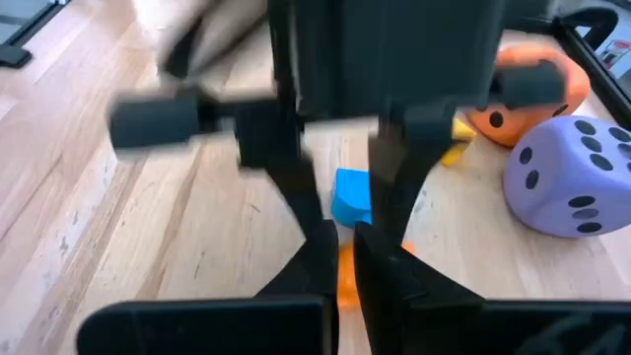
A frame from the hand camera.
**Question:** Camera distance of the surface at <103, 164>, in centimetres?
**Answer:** 27.2 centimetres.

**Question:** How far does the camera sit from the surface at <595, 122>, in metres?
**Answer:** 0.261 metres.

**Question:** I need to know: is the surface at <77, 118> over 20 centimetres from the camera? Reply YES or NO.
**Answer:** YES.

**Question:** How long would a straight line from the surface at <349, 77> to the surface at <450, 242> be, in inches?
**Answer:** 9.2 inches.

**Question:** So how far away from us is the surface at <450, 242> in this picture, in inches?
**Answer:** 10.6 inches.

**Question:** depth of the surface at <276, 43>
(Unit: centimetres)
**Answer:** 12.8 centimetres.

